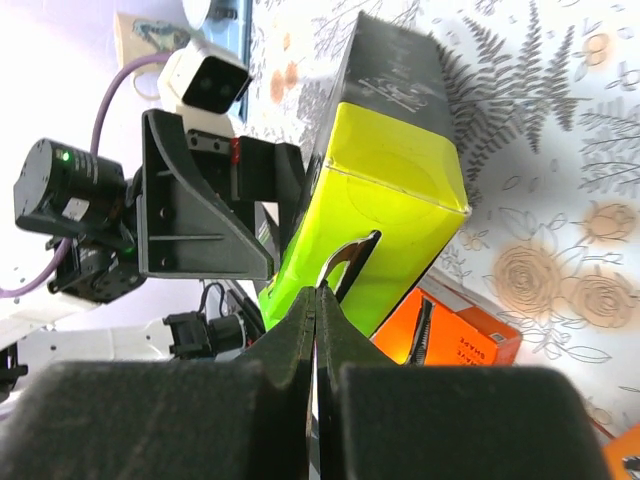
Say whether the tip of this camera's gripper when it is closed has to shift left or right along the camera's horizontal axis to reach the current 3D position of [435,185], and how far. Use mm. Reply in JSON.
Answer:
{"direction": "right", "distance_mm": 41}

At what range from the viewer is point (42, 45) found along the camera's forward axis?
665mm

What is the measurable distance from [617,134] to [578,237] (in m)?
0.05

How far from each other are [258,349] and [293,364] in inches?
0.51

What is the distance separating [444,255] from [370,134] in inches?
6.18

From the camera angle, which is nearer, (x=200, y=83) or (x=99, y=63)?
(x=200, y=83)

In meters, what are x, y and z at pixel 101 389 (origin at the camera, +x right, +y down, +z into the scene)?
(-0.018, 0.012, 0.032)

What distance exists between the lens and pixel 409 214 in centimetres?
13.7

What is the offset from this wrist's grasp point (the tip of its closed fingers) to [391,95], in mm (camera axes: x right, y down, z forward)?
(33, -86, 27)

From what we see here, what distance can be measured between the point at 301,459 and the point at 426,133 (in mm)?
132

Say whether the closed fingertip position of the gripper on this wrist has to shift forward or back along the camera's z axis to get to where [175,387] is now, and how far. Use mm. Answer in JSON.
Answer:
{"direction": "back", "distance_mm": 117}

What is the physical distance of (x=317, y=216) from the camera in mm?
141

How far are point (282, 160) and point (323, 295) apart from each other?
0.700 ft

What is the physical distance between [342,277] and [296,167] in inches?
7.21

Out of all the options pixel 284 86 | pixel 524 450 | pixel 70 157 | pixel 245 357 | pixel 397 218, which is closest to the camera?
pixel 524 450

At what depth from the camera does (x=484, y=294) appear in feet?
0.83

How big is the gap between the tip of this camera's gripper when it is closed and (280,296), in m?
0.03

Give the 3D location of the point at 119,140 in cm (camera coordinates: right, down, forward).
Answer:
(-39.6, -20.5, 76.9)

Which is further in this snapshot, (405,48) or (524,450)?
(405,48)

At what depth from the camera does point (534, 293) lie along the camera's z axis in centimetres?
22.4

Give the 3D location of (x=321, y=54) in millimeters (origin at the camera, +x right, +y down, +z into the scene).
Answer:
(1, -184, 379)

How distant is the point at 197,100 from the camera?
0.28m

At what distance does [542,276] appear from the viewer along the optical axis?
21.9 cm

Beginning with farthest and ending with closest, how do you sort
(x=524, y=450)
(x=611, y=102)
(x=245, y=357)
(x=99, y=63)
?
(x=99, y=63) > (x=611, y=102) > (x=245, y=357) > (x=524, y=450)

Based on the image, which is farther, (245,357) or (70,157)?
(70,157)

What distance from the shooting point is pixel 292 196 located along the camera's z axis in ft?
1.03

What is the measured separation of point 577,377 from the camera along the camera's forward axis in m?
0.21
